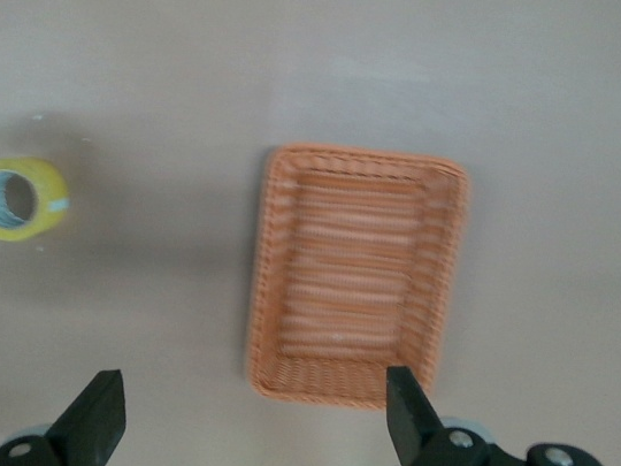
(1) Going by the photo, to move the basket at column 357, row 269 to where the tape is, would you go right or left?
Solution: left
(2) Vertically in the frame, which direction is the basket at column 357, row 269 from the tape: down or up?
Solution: down
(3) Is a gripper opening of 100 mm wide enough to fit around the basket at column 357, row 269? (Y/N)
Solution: N
